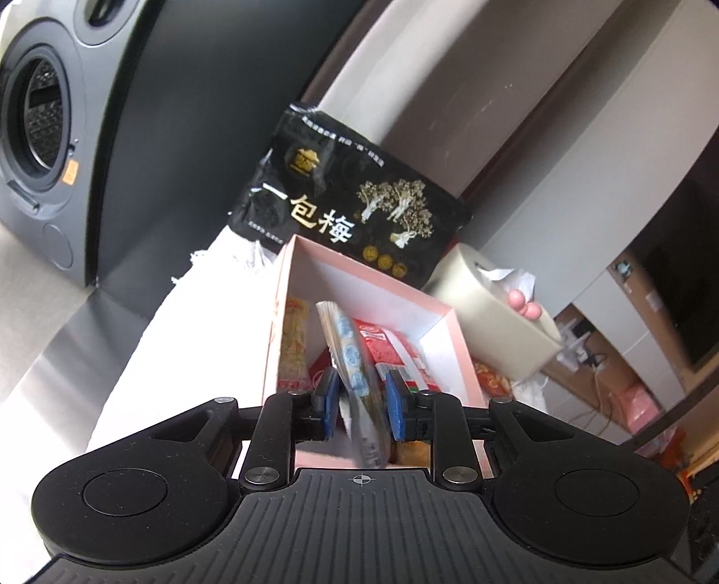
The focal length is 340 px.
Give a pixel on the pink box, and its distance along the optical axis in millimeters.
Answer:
(445, 342), 353 millimeters

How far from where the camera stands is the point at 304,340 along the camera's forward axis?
271 mm

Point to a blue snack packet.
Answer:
[355,360]

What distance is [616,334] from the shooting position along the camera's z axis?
117.2 centimetres

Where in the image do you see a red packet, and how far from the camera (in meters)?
[391, 351], 0.330 meters

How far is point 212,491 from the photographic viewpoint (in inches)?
2.03

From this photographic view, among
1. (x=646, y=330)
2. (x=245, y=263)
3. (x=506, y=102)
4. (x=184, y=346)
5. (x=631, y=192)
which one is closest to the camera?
(x=184, y=346)

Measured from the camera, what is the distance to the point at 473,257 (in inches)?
17.62

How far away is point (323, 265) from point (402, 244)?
0.11 m

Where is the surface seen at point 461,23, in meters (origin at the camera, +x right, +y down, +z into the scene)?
(0.118, -0.321, 0.285)

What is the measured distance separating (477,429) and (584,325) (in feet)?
6.01

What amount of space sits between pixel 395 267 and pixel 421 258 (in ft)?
0.11

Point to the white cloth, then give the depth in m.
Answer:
[148, 342], 0.209 m

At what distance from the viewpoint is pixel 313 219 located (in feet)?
1.15

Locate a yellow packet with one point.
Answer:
(295, 346)

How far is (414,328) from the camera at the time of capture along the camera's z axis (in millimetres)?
372

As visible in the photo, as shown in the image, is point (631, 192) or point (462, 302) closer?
point (462, 302)

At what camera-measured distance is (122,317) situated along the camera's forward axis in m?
0.70

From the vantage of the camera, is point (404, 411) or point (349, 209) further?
point (349, 209)

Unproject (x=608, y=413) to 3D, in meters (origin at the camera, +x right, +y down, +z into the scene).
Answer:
(1.501, 0.709, 1.541)

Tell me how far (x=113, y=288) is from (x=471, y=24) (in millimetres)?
887

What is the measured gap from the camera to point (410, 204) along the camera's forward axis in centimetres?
35.5
